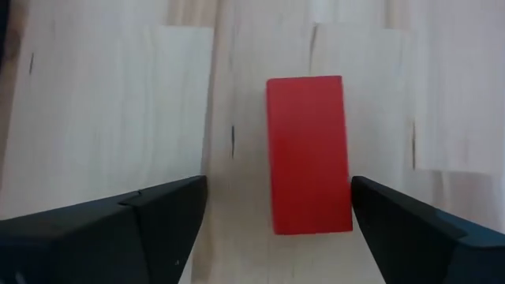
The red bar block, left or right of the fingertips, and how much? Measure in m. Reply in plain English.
I'd say 0.009 metres right.
